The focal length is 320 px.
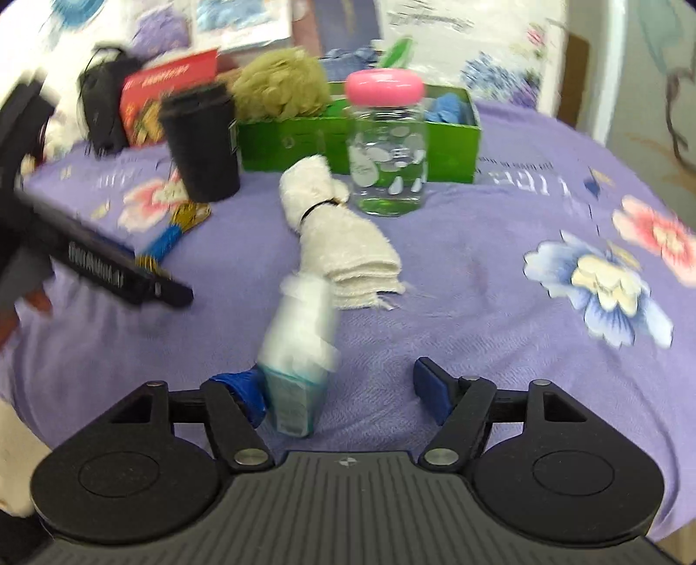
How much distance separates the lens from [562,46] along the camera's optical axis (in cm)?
39.0

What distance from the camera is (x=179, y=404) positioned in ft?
0.251

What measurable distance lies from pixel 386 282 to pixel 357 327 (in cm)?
3.6

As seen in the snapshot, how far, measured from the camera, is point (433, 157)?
30.3cm

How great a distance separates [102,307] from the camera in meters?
0.201

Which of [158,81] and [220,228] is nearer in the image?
[220,228]

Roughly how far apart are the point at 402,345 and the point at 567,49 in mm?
661

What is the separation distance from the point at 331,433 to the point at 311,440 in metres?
0.011

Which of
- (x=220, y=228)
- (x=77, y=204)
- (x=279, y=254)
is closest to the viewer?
(x=279, y=254)

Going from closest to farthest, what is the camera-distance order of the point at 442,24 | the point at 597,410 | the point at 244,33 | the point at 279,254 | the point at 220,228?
1. the point at 597,410
2. the point at 279,254
3. the point at 220,228
4. the point at 442,24
5. the point at 244,33

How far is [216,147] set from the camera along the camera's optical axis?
0.284 meters

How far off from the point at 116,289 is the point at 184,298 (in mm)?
64

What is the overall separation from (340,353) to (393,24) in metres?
0.567

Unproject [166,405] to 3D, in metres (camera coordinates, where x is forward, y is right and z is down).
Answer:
(0.070, -0.047, 0.031)

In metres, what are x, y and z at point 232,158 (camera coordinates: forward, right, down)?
(0.312, -0.123, -0.132)

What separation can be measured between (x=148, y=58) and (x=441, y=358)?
0.812 metres

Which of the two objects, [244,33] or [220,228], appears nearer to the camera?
[220,228]

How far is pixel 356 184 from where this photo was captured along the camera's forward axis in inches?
11.12

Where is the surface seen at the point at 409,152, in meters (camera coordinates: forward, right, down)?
(0.248, 0.050, -0.107)

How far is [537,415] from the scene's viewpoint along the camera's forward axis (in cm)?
6.5

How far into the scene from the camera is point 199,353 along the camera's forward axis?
17.3cm

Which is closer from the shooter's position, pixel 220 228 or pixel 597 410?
pixel 597 410

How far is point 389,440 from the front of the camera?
0.129 m
